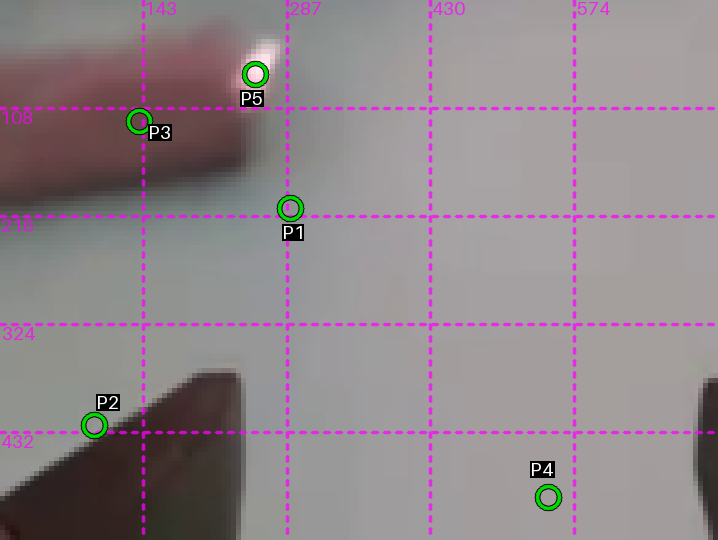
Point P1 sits twenty-two inches from the camera.
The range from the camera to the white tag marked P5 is twenty-three inches.
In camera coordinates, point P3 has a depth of twenty-two inches.
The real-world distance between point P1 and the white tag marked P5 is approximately three inches.
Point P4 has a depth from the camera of seventeen inches.
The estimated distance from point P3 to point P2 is seven inches.
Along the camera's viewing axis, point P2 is nineteen inches out.
